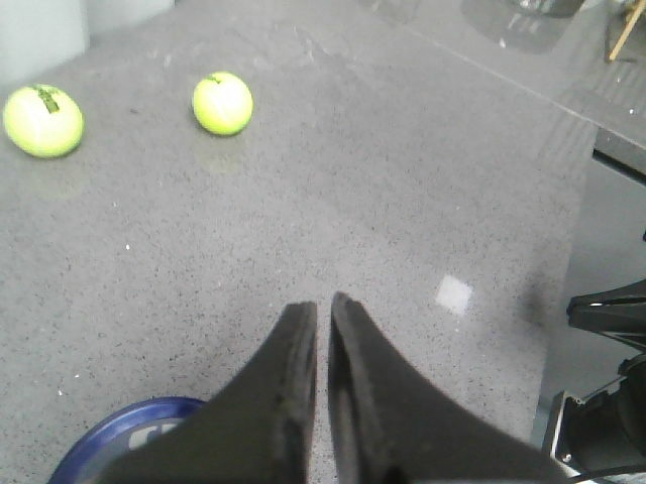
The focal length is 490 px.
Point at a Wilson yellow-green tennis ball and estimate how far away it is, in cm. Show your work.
Position in the image: (41, 116)
Edge pixels: (43, 85), (43, 156)
Apparent span = 156 - 85 = 71 px
True span ≈ 6.8 cm
Depth = focal length × true span / apparent span = 490 × 6.8 / 71 = 46.9 cm
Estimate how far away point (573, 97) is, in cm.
83.7
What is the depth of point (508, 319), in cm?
51.4
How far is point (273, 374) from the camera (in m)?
0.083
